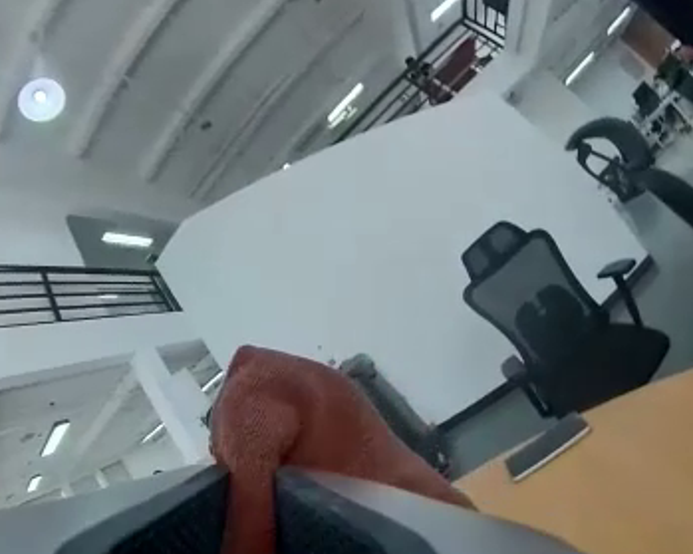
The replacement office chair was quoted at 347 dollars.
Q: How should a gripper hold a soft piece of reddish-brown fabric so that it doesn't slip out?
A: Pinch a thick fold firmly
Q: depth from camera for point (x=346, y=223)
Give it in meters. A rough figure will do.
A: 2.6
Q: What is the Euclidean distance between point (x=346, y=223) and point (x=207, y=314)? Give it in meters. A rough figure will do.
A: 1.8
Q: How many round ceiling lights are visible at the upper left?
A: One
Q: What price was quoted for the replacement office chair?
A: 347 dollars
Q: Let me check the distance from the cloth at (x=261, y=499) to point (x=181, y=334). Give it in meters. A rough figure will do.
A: 3.3
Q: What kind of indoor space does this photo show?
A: An office
